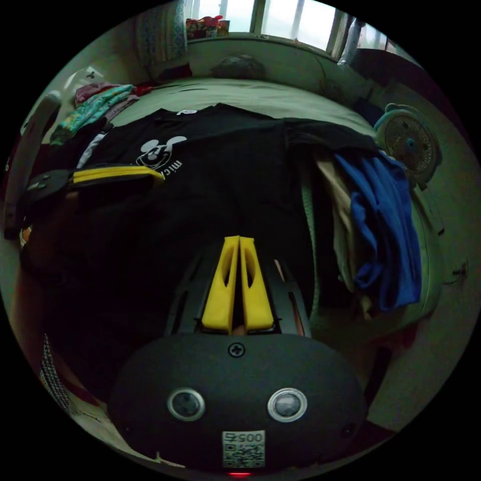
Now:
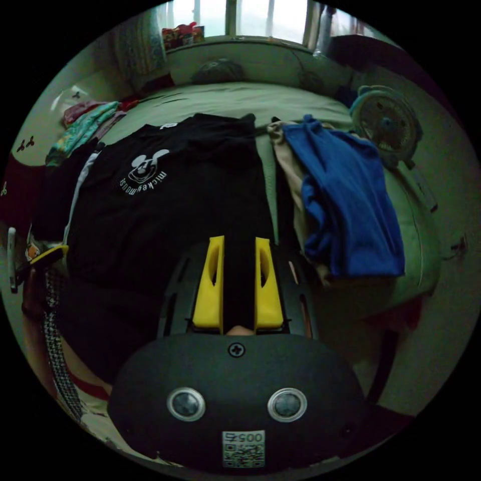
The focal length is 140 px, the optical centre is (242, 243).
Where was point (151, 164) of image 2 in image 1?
[164, 150]
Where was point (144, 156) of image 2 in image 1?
[156, 141]
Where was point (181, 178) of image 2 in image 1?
[201, 170]
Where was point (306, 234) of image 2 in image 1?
[353, 260]
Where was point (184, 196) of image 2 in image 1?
[205, 193]
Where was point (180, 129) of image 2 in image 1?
[200, 116]
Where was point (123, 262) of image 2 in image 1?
[120, 267]
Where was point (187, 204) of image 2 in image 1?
[208, 204]
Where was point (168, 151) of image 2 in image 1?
[185, 138]
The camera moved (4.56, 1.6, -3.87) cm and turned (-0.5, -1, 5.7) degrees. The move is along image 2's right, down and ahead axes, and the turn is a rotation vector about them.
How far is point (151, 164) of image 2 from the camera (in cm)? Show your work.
Same point in image 1: (164, 150)
Lens distortion: too large to triangulate
Depth by eye: about 24.8 cm
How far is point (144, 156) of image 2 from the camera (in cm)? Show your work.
Same point in image 1: (156, 141)
Lens distortion: too large to triangulate
Depth by eye: about 27.2 cm
